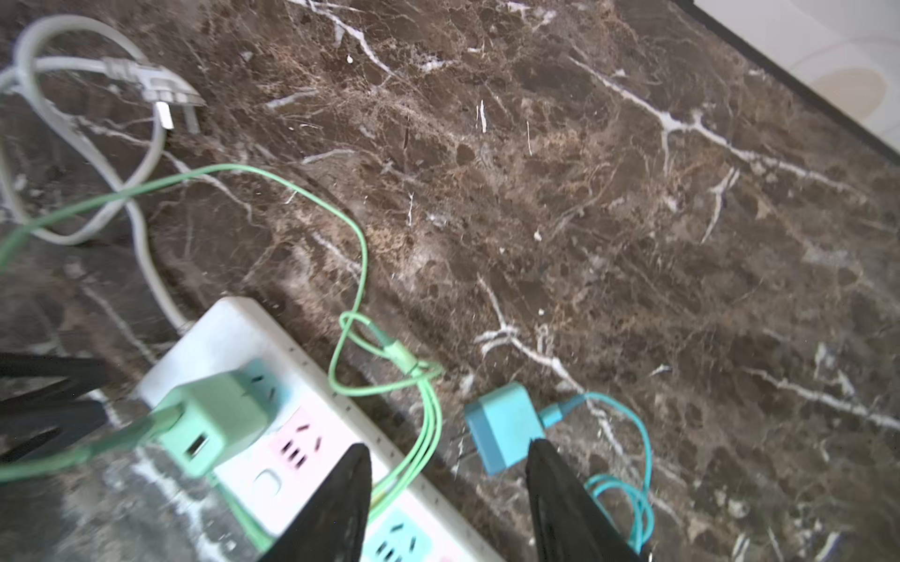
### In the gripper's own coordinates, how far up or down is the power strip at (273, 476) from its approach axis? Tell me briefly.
Move 10.5 centimeters down.

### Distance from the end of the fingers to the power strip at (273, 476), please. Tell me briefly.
The fingertips are 16.6 centimeters from the power strip at (273, 476).

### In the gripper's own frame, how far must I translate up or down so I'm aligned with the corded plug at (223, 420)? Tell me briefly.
You'd move 4.5 centimeters down.

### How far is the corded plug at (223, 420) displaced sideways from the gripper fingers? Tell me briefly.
11.7 centimeters to the left, more or less.

